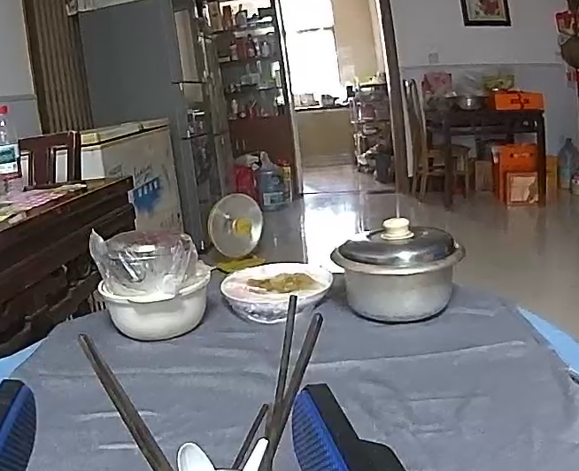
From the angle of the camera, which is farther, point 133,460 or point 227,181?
point 227,181

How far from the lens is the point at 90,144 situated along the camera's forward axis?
1.932 m

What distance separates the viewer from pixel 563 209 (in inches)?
150.53

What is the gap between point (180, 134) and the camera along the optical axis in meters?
3.194

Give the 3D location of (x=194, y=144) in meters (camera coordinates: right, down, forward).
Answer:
(-0.590, -0.574, 3.370)

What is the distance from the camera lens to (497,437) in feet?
1.718

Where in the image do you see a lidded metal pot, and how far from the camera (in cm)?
(398, 279), 79.9 cm

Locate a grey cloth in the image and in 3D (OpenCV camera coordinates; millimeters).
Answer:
(460,420), at (199, 200, 563)

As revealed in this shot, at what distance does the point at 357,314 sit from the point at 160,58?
8.838 ft

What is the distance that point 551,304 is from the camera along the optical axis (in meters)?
2.243

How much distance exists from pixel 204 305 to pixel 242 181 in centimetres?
381.5

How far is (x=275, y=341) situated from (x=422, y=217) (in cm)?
329.5

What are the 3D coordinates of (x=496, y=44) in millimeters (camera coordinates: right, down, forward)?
(1985, -1716, 4576)

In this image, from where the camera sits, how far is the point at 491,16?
4517 millimetres

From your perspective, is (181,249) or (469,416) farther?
(181,249)

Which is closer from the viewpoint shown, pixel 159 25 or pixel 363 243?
pixel 363 243

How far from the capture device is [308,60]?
5.068 metres

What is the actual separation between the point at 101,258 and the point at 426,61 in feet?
14.706

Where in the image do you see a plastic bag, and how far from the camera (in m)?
(147, 266), 0.793 m

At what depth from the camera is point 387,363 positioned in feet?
2.312
